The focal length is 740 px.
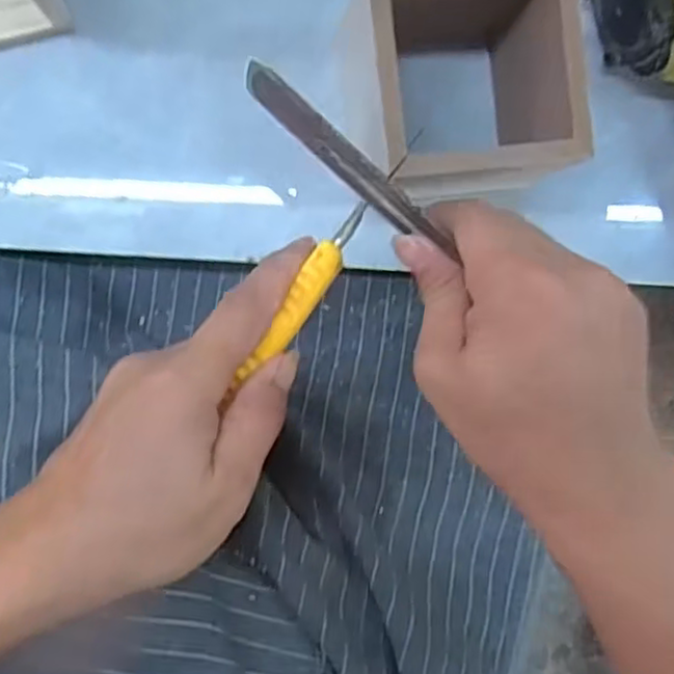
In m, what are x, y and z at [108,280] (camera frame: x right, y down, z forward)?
(-0.125, -0.031, 0.405)

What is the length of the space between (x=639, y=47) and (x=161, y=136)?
0.24 metres

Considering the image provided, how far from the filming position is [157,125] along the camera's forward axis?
1.204 ft

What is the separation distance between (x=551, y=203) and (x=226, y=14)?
19.8cm

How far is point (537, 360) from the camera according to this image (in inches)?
9.83

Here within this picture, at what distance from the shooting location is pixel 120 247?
36.5 centimetres

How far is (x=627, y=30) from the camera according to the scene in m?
0.36

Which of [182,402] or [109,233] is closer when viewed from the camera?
[182,402]

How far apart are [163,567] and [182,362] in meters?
0.07

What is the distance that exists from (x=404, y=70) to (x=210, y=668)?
30.1 cm

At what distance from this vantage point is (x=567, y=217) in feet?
1.34

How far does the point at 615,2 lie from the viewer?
36.3cm

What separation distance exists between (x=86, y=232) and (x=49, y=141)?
0.156 ft

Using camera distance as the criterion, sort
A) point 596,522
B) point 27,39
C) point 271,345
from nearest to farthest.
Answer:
point 596,522 → point 271,345 → point 27,39

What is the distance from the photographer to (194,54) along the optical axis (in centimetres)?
36.5

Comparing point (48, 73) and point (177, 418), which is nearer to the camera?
point (177, 418)

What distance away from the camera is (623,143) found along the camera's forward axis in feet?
1.31

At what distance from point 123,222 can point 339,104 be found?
0.408 ft

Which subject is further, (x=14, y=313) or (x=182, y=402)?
(x=14, y=313)

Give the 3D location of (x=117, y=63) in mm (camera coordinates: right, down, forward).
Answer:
(-107, -133, 359)

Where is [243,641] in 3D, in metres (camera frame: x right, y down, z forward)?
(-0.041, 0.134, 0.328)

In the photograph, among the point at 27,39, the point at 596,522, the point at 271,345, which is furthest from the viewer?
the point at 27,39

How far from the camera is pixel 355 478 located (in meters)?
0.37
